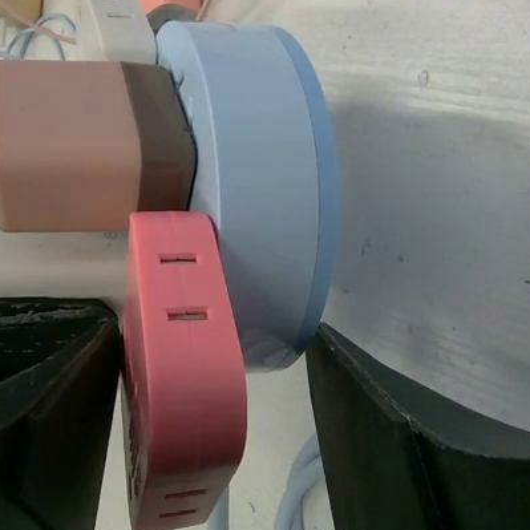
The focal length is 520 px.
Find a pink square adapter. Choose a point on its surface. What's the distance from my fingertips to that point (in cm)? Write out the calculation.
Where the fingertips would meet: pixel (214, 334), depth ≈ 14.9 cm
Pink square adapter: pixel (183, 381), depth ≈ 9.2 cm
Ahead = object depth - fingertip depth = 9.2 - 14.9 = -5.7 cm
Right of the fingertips ≈ -0.5 cm
Down from the fingertips ≈ 0.2 cm
Distance = sqrt(ahead^2 + right^2 + down^2) = sqrt((-5.7)^2 + (-0.5)^2 + 0.2^2) = 5.7 cm
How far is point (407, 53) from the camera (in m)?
0.191
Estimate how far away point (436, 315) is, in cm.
18.7
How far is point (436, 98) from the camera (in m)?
0.184
